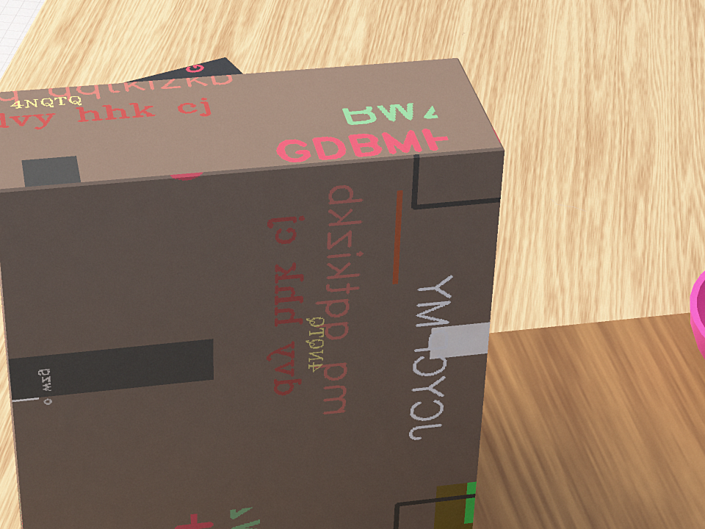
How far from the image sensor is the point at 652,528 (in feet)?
2.613

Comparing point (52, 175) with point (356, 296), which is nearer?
point (52, 175)

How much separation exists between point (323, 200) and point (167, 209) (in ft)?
0.163

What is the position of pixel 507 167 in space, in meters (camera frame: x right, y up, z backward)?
(0.079, 0.049, -1.017)

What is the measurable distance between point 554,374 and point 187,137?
29.0 centimetres

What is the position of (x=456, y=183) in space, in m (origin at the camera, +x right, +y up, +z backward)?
(0.033, 0.026, -0.643)

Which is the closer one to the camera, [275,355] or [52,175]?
[52,175]

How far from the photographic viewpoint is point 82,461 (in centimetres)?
67.7

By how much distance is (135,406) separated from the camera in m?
0.669

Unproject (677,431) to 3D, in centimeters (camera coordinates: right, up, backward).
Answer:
(13.7, -7.0, -84.7)

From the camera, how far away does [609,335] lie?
0.901 metres

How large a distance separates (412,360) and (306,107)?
9.4 centimetres

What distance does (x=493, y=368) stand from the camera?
0.878 m

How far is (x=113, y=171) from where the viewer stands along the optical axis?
0.621 meters

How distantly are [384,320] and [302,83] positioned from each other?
84mm

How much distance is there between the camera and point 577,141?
1039 mm

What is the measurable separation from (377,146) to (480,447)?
0.231 meters

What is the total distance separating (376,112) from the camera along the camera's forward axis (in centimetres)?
65.5

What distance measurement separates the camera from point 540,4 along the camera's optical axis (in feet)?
3.820

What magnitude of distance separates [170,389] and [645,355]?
292mm
